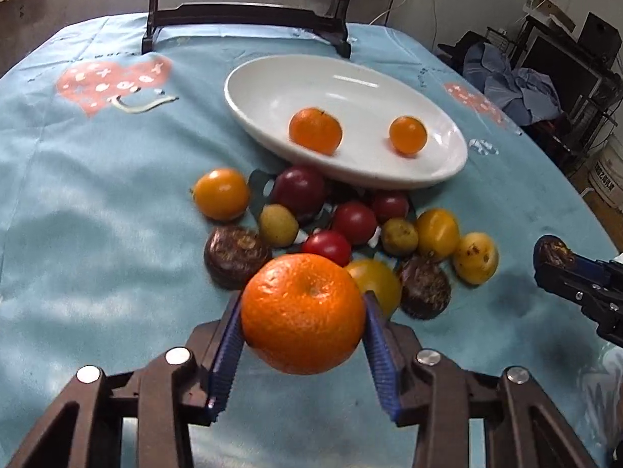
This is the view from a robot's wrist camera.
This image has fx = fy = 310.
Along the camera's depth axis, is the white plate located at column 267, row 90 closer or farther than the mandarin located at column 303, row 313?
farther

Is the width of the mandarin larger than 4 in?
no

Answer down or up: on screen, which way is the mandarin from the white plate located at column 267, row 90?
down

